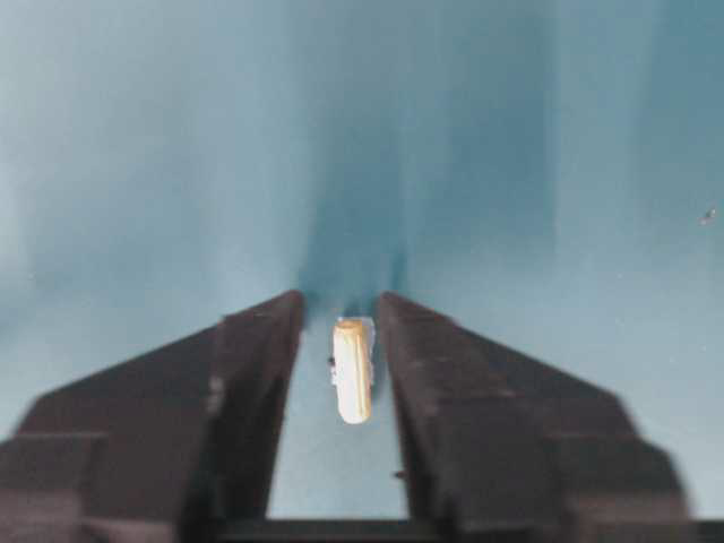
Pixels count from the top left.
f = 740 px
The depth of the teal table at pixel (543, 171) is 142 mm.
The surface at (626, 140) is at a depth of 140 mm.
Along the camera's viewing axis, the rod at pixel (352, 369) is 142 mm out.
From the lens, the surface at (336, 229) is about 144 mm away.
Given the surface at (401, 474) and the surface at (22, 68), the farther one from the lens is the surface at (401, 474).
